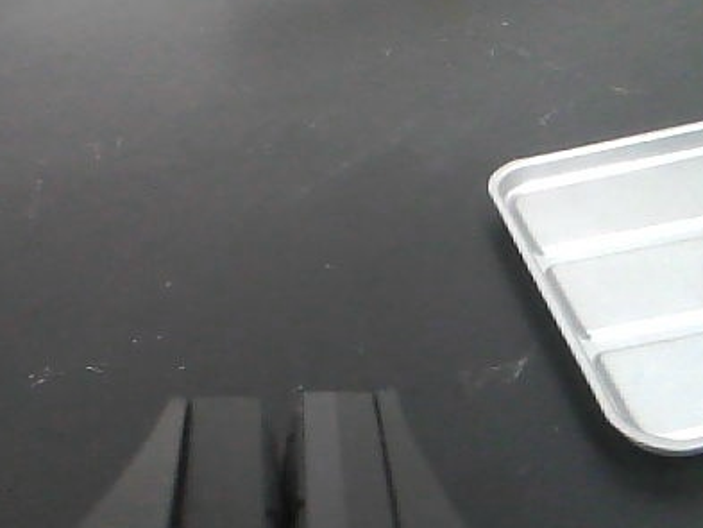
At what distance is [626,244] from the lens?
32.7 centimetres

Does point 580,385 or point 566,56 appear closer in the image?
point 580,385

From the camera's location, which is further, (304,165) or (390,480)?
(304,165)

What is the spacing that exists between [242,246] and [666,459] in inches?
7.00

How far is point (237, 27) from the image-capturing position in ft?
1.727

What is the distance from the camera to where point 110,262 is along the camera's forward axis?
0.367 m

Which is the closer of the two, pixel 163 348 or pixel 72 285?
pixel 163 348

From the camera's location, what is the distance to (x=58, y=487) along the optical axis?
11.05 inches

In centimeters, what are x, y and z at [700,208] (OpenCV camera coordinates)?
(12.7, -2.1, 33.6)

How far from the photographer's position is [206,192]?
1.298 ft

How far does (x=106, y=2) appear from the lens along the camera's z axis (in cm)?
59.4

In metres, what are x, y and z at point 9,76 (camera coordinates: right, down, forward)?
(-0.209, -0.115, 0.526)

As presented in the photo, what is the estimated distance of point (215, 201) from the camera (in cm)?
39.0

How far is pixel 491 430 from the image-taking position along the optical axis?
27.6cm

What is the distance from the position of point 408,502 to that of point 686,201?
28.0cm

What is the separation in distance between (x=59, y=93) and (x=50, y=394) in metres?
0.243

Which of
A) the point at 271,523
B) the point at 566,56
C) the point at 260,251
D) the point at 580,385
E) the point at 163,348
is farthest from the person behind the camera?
the point at 566,56

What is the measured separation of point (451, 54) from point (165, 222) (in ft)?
0.583

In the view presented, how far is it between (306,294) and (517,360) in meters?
0.083

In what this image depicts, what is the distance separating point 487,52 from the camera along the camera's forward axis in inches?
17.88

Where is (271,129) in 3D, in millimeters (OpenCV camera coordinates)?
(-39, -66, 429)

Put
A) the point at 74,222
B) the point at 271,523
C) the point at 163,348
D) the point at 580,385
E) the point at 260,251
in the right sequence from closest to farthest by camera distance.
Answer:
the point at 271,523
the point at 580,385
the point at 163,348
the point at 260,251
the point at 74,222

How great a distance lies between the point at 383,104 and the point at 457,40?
0.068m
